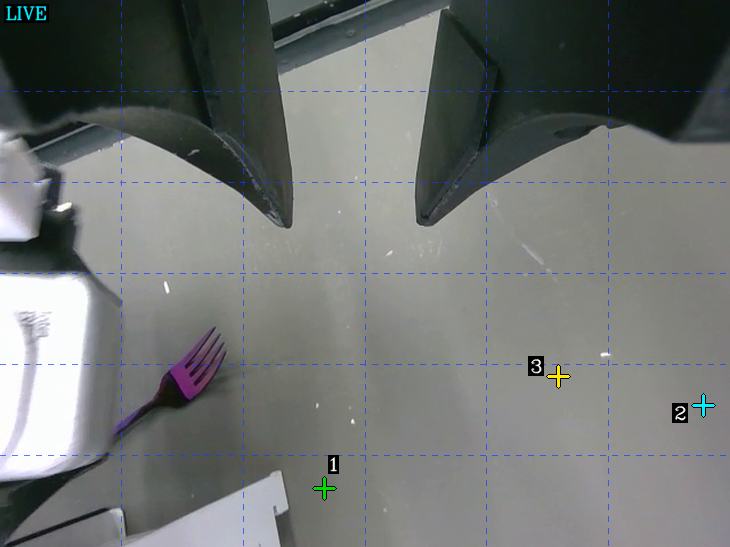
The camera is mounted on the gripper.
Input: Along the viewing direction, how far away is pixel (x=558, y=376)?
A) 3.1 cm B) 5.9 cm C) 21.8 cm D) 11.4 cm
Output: C
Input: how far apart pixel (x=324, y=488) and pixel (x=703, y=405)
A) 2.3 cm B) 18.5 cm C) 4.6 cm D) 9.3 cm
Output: B
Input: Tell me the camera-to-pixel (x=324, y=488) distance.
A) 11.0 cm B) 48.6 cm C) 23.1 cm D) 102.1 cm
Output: C
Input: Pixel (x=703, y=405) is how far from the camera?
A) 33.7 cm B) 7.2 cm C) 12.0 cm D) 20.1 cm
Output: D
